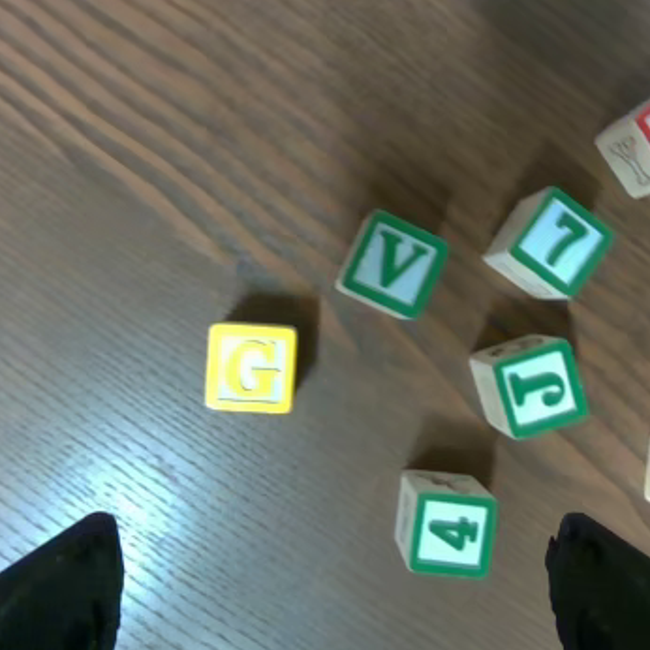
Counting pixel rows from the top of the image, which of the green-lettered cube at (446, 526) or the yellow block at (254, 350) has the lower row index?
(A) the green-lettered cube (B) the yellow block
(B)

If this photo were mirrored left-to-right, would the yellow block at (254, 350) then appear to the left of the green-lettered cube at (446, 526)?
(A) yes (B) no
(B)

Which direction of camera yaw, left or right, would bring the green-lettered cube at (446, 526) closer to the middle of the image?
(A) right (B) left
(A)

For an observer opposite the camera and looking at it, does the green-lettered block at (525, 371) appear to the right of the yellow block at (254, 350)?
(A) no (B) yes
(A)

